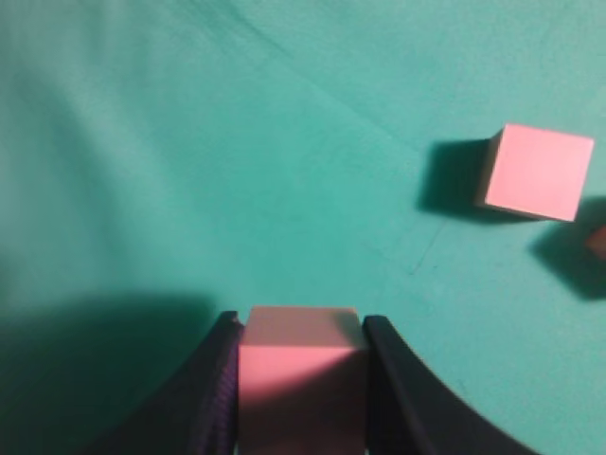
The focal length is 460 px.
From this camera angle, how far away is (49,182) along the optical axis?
247mm

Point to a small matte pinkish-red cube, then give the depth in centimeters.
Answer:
(301, 374), 10.3 centimeters

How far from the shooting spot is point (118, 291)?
0.23m

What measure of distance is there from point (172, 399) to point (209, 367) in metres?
0.01

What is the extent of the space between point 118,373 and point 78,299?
0.04 m

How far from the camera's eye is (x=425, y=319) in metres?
0.21

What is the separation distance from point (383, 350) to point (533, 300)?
130mm

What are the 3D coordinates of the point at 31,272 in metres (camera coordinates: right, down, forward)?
(-0.143, 0.033, 0.246)

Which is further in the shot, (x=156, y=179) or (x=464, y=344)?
(x=156, y=179)

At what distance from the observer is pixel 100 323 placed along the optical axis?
236 mm

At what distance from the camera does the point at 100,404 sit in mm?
234

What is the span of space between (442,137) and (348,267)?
0.07m

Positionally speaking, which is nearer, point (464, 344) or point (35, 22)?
point (464, 344)

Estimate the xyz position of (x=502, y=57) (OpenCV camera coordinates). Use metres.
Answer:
(0.086, -0.067, 0.205)

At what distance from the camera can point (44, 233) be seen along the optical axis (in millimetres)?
246

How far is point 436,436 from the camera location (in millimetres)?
69

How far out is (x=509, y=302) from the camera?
7.89 inches
